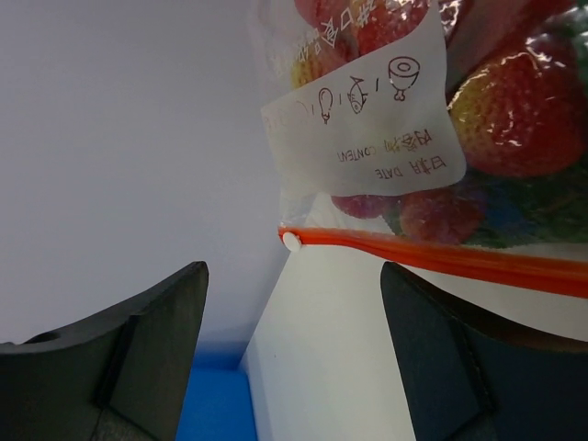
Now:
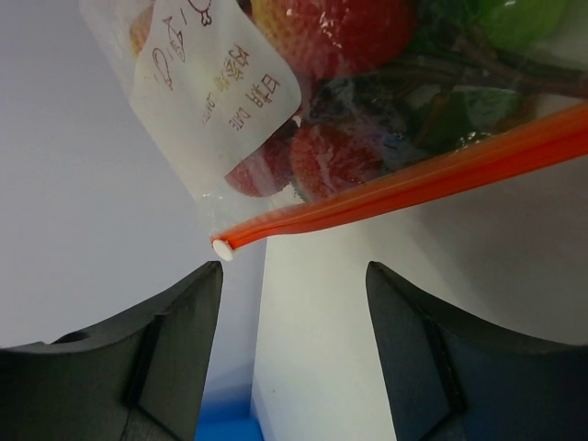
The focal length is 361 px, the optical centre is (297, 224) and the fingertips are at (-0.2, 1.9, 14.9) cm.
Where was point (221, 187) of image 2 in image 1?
[319, 199]
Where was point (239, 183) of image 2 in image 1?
[348, 206]
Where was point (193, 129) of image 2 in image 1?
[327, 155]
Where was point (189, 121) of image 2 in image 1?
[327, 149]
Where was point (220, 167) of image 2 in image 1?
[334, 189]
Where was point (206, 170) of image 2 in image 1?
[312, 183]
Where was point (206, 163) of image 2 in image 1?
[317, 180]
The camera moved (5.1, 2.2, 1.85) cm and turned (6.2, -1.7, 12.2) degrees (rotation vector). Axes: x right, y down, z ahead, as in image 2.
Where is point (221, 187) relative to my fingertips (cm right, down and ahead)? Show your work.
Match in image 1: (319, 199)
Lens distortion: small
Corrected for the turn = (319, 199) rotated by (-6.2, 1.7, -12.2) degrees = (328, 233)
Parallax in x = 328 − 221 = 107 px
Pixels from centre = 328 − 297 = 31 px
Depth = (focal length × move right − pixels from centre × move ahead) ÷ parallax = (361 × 5.1 − 31 × 1.85) ÷ 107 = (1841.1 − 57.35) ÷ 107 = 1783.75 ÷ 107 = 16.7 cm
Right of the camera = (x − centre x) × depth ÷ focal length = (221 − 297) × 16.7 ÷ 361 = -3.5 cm
Down from the camera = (y − centre y) × depth ÷ focal length = (187 − 224) × 16.7 ÷ 361 = -1.7 cm
From the fingertips = (right, down, depth) − fingertips = (-3.5, -1.7, 16.7) − (-0.2, 1.9, 14.9) = (-3.3, -3.6, 1.8) cm
Is that point where the fingertips would close? no
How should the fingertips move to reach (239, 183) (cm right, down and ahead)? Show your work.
Match in image 1: (348, 206)
Lens distortion: small
Corrected for the turn = (348, 206) rotated by (-6.2, 1.7, -12.2) degrees = (358, 233)
Parallax in x = 358 − 239 = 119 px
Pixels from centre = 358 − 297 = 61 px
Depth = (focal length × move right − pixels from centre × move ahead) ÷ parallax = (361 × 5.1 − 61 × 1.85) ÷ 119 = (1841.1 − 112.85) ÷ 119 = 1728.25 ÷ 119 = 14.5 cm
Right of the camera = (x − centre x) × depth ÷ focal length = (239 − 297) × 14.5 ÷ 361 = -2.3 cm
Down from the camera = (y − centre y) × depth ÷ focal length = (183 − 224) × 14.5 ÷ 361 = -1.6 cm
From the fingertips = (right, down, depth) − fingertips = (-2.3, -1.6, 14.5) − (-0.2, 1.9, 14.9) = (-2.1, -3.5, -0.4) cm
Is that point where the fingertips would close? no
